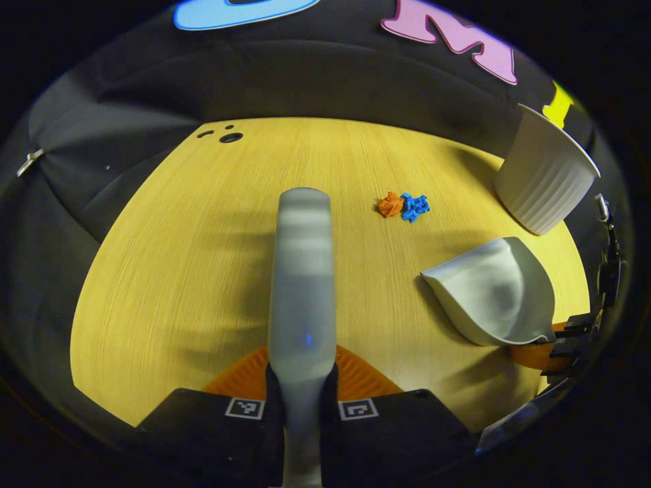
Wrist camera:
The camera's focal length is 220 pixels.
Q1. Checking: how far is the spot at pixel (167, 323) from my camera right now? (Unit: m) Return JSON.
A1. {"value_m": 0.17}

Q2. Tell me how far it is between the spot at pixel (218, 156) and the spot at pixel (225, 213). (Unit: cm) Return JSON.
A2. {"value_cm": 18}

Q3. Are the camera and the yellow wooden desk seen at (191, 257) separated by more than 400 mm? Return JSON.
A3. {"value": false}

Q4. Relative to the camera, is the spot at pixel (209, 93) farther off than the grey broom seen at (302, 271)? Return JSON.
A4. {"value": true}

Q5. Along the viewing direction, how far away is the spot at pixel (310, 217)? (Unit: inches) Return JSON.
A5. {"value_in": 5}

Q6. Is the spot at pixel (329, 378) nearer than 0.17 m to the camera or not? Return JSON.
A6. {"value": true}

